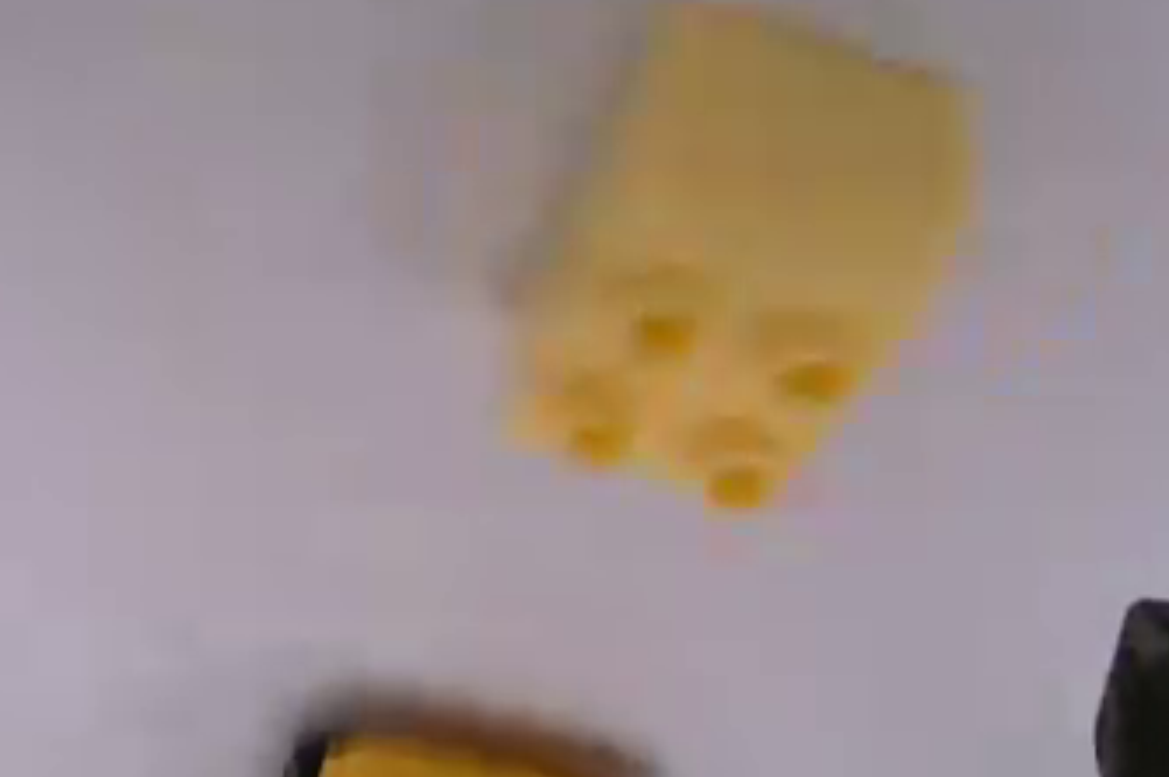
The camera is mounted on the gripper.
Report the depth value at the paler yellow block @ (768, 208). Tell me briefly. Roughly 127 mm.
Grasp planning: width of the paler yellow block @ (768, 208)? Tell me briefly. Close to 33 mm.
Check the length of the paler yellow block @ (768, 208). Tell me briefly. 48 mm end to end.
